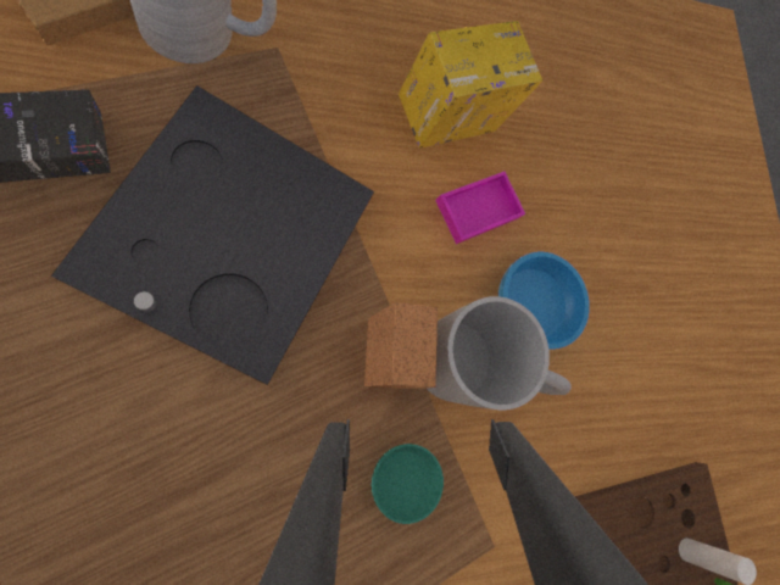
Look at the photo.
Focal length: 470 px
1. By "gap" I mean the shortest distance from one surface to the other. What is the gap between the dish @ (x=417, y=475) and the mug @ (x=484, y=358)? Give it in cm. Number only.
4.0
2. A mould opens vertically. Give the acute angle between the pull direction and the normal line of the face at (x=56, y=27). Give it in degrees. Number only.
89
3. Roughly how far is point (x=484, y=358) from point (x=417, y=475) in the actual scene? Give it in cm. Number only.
10.9
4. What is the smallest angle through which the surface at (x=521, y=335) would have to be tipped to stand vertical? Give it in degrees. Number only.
2
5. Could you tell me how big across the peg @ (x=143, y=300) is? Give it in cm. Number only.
1.2
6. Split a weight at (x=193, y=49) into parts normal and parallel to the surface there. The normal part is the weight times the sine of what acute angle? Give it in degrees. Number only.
0
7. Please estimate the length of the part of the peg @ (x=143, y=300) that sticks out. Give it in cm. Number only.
1.0
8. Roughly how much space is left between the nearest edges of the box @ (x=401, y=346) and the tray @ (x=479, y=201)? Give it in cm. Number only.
8.7
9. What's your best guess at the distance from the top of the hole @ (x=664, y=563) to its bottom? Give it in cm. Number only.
0.4
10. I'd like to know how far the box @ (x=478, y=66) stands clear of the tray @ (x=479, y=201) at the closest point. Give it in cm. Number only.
4.4
